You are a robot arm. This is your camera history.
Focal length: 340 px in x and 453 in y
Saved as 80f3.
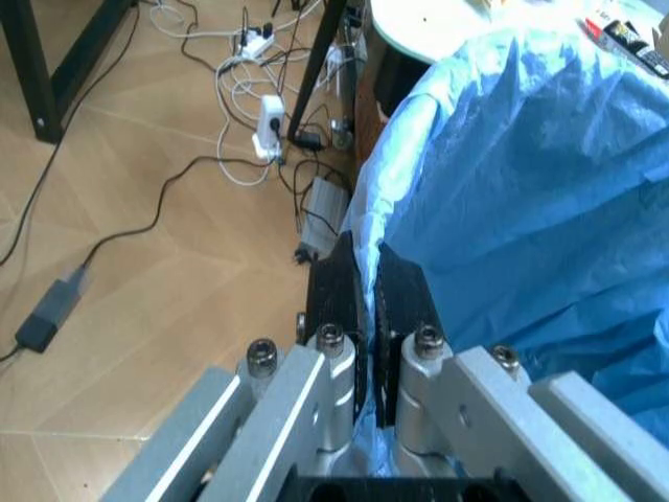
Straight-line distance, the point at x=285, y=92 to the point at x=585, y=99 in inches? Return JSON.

{"answer_in": 57.9}

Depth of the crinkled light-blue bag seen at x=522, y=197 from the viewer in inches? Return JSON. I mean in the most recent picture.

{"answer_in": 8.1}

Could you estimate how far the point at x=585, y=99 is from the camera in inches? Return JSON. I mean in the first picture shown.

{"answer_in": 6.6}

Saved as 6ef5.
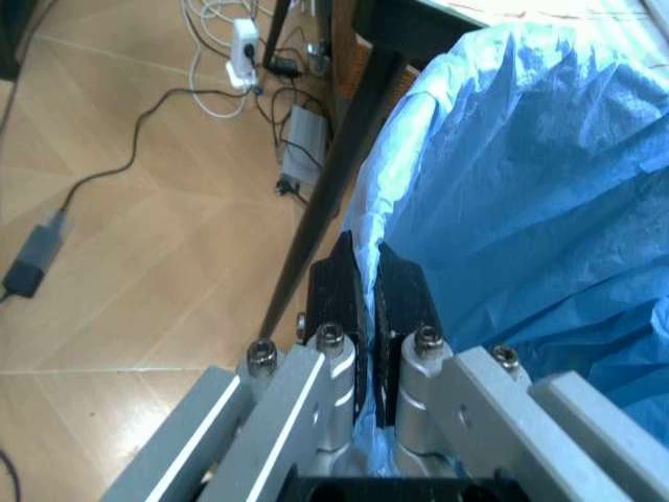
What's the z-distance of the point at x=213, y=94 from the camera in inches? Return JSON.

{"answer_in": 46.4}

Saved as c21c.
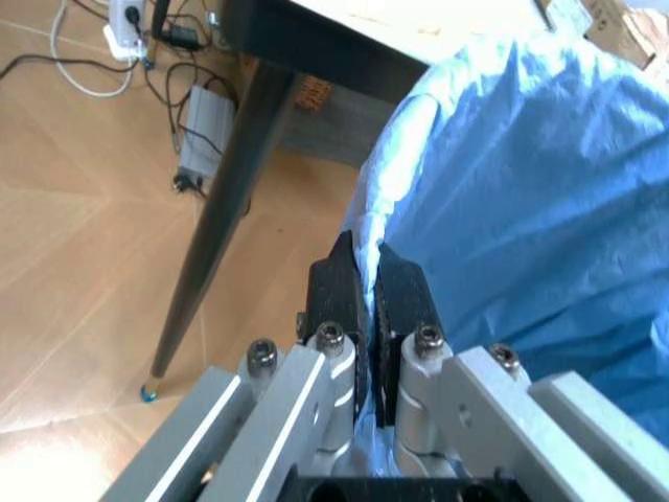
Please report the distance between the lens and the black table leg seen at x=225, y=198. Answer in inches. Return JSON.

{"answer_in": 16.1}

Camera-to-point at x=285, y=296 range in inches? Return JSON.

{"answer_in": 39.8}

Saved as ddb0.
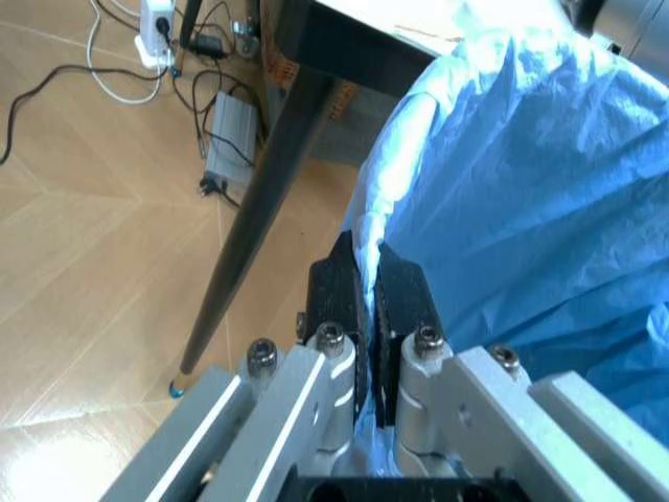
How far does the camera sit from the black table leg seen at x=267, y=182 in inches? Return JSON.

{"answer_in": 16.1}

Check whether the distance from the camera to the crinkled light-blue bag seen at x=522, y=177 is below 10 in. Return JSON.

{"answer": true}

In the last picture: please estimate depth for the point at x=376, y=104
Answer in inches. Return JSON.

{"answer_in": 54.1}

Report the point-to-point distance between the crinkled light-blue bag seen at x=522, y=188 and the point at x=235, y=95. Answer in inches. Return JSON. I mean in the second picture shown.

{"answer_in": 46.5}

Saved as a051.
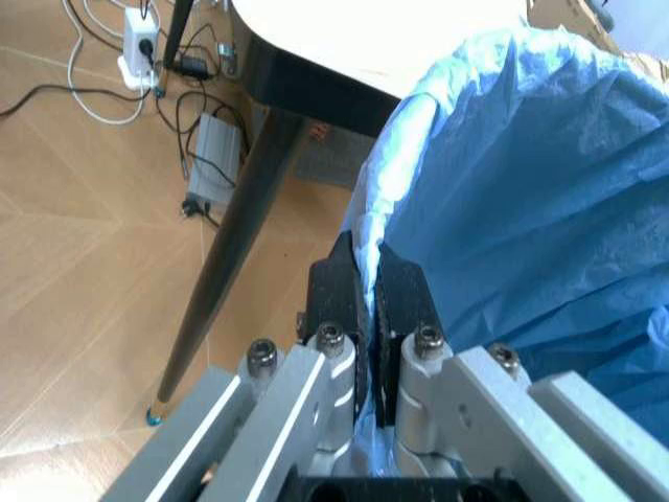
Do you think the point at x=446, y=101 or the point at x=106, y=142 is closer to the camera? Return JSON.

{"answer": "point at x=446, y=101"}

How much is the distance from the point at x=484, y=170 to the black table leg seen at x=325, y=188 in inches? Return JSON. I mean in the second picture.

{"answer_in": 13.7}

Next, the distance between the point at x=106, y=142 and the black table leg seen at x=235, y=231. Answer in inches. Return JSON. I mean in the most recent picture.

{"answer_in": 29.6}

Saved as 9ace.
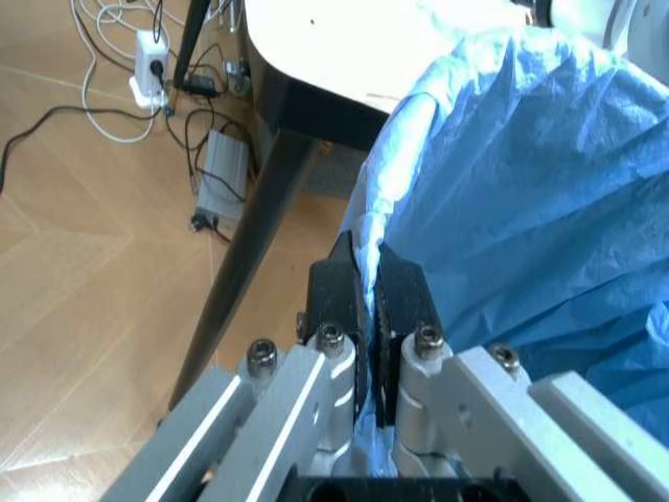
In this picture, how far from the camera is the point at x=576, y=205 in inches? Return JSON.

{"answer_in": 7.5}

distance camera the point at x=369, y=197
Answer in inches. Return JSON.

{"answer_in": 5.2}

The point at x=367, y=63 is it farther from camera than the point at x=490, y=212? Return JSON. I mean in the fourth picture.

{"answer": true}

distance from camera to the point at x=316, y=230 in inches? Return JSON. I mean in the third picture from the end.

{"answer_in": 45.0}

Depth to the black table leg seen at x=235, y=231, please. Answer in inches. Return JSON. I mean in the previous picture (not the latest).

{"answer_in": 16.8}

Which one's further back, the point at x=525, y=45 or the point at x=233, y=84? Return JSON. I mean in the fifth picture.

{"answer": "point at x=233, y=84"}

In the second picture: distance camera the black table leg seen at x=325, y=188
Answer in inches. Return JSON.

{"answer_in": 20.6}

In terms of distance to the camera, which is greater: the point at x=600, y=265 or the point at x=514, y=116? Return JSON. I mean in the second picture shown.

{"answer": "point at x=600, y=265"}

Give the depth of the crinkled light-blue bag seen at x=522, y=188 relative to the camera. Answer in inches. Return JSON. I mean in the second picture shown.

{"answer_in": 7.8}

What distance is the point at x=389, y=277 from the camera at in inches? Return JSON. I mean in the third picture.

{"answer_in": 4.3}

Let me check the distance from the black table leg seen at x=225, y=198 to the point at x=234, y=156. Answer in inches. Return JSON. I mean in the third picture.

{"answer_in": 2.0}

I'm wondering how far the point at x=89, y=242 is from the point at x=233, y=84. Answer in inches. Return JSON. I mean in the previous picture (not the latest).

{"answer_in": 26.6}

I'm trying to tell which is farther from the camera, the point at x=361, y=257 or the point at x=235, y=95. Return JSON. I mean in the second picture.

{"answer": "point at x=235, y=95"}

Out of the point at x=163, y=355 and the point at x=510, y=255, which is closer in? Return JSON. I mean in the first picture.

{"answer": "point at x=510, y=255"}

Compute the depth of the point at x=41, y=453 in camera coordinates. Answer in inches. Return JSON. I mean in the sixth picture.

{"answer_in": 25.5}

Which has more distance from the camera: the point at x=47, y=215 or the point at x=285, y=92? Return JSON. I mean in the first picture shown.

{"answer": "point at x=285, y=92"}

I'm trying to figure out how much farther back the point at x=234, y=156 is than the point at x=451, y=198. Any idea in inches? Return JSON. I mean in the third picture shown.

{"answer_in": 7.2}

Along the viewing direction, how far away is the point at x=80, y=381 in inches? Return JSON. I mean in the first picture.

{"answer_in": 29.7}

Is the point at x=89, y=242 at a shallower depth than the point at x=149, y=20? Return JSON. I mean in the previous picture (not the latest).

{"answer": true}

